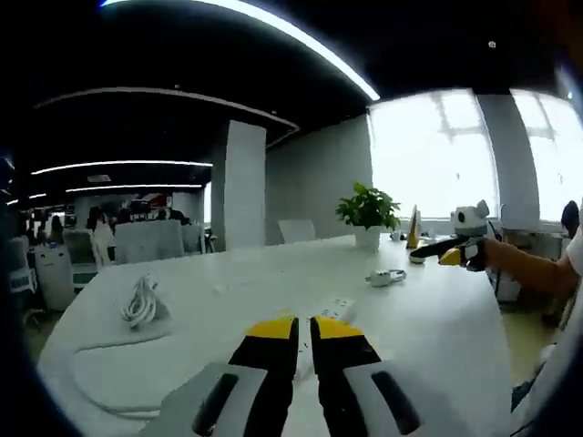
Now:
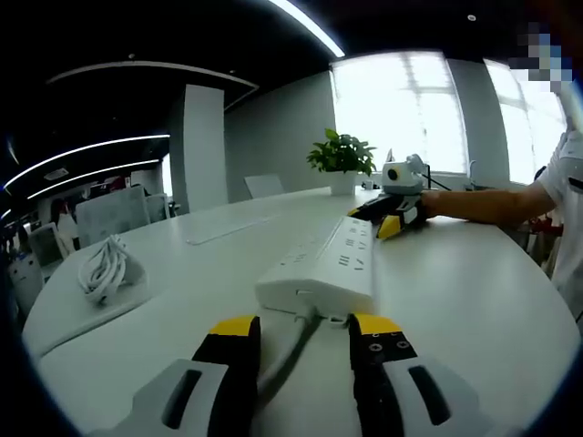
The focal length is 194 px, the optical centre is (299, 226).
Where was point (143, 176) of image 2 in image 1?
[185, 198]
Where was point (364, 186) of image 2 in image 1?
[392, 236]
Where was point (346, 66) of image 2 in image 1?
[382, 109]
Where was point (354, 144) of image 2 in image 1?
[380, 199]
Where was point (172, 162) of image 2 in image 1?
[213, 192]
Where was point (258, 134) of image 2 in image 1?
[298, 174]
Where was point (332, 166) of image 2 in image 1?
[357, 221]
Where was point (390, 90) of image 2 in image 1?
[424, 133]
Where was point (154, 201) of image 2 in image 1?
[191, 231]
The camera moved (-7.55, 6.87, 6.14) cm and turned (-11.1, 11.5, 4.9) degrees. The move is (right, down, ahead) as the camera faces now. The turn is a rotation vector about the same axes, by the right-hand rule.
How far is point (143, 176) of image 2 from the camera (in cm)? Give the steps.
Match in image 1: (185, 198)
Lens distortion: too large to triangulate
Estimated depth ≈ 414.3 cm
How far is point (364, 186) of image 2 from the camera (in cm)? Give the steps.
Match in image 1: (392, 236)
Lens distortion: too large to triangulate
Estimated depth ≈ 138.1 cm
